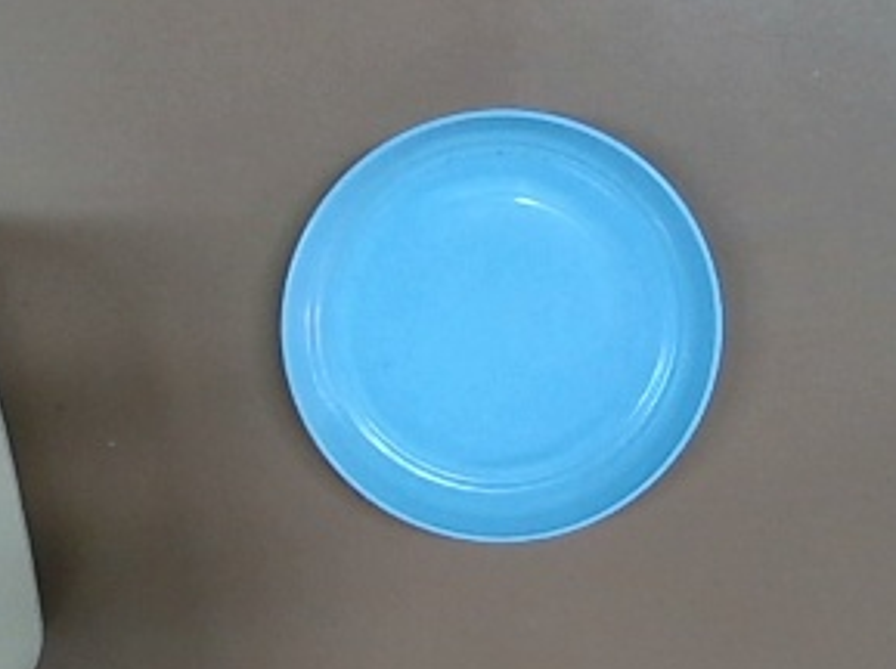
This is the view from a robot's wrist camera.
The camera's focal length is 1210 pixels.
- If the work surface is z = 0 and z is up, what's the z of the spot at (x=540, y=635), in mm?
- about 0mm
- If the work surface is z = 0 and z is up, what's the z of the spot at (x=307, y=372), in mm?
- about 18mm
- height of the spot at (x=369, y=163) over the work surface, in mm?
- about 18mm
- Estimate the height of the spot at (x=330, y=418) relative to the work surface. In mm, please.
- about 17mm
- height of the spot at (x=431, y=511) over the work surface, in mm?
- about 16mm
